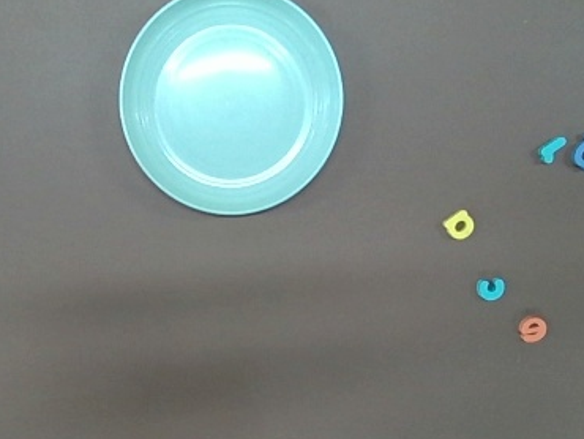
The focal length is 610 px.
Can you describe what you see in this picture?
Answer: A shiny turquoise plate sits on a dark grey-brown surface, with several small colourful letter-shaped pieces scattered off to the right.
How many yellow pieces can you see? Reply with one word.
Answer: One
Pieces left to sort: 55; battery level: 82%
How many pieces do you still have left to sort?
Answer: I still have 55 pieces left to sort.
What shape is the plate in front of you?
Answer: Round, like a circle
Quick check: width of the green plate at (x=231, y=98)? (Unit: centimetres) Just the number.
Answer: 19.9
